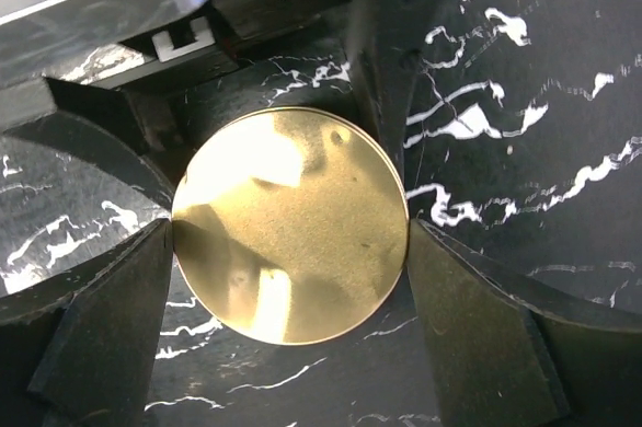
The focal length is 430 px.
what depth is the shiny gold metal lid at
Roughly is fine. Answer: 14 cm
